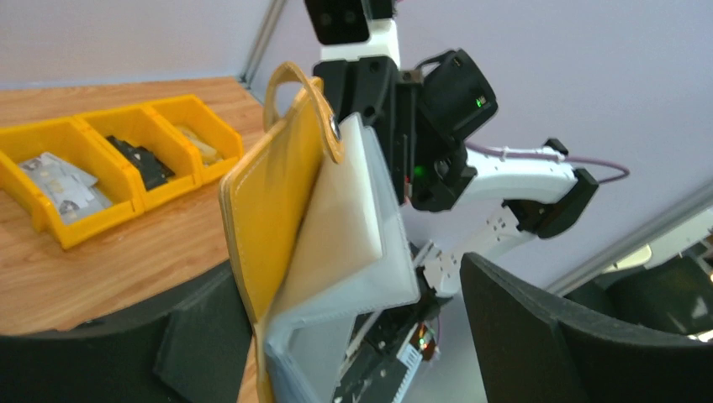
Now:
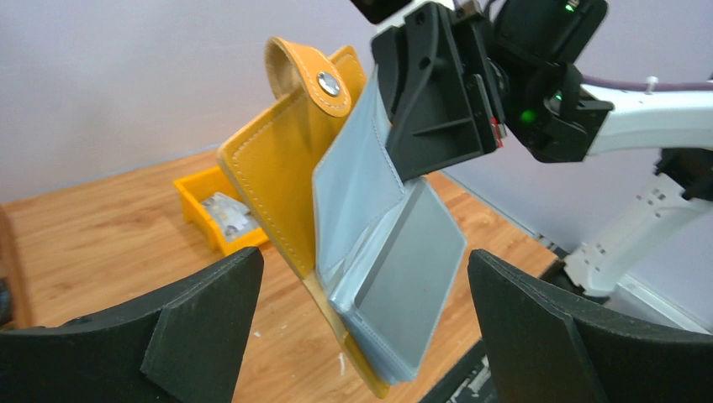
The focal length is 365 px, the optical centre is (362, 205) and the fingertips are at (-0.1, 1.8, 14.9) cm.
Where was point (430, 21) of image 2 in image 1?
[383, 74]
